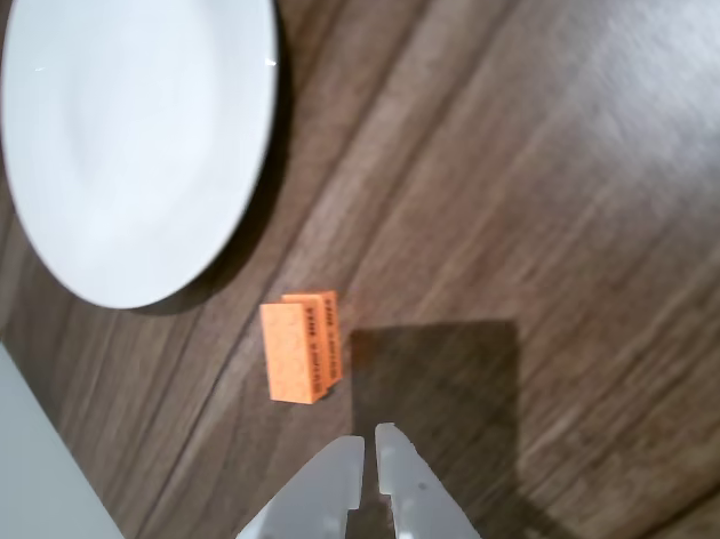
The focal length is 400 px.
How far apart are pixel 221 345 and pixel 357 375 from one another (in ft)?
0.241

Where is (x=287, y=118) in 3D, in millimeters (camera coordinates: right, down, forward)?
(-29, -60, 161)

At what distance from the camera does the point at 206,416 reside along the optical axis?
190 mm

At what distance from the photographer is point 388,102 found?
141mm

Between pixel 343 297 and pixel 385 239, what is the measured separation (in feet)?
0.092

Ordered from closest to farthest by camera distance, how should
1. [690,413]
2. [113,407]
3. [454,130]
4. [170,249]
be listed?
[690,413], [454,130], [170,249], [113,407]

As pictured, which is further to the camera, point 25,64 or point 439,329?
point 25,64

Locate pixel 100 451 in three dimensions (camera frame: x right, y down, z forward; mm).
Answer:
(-167, 117, 238)

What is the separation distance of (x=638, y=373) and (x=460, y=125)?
0.286 feet

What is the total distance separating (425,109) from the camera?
13.5 cm

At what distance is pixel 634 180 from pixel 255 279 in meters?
0.135

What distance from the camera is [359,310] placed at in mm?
149

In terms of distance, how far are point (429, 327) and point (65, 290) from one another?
24.5 centimetres

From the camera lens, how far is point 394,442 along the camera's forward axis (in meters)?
0.090

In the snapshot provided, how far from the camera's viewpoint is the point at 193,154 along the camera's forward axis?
0.175 m

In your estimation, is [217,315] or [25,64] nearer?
[217,315]

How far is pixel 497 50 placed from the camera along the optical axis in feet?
0.410

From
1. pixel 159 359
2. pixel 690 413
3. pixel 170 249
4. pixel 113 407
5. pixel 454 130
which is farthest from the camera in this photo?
pixel 113 407

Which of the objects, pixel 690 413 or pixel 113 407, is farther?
pixel 113 407

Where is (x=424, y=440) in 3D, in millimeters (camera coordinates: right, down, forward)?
(23, 60, 139)

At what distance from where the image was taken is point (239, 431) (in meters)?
0.180

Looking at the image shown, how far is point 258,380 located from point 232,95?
120mm

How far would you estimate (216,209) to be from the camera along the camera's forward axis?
0.154 metres
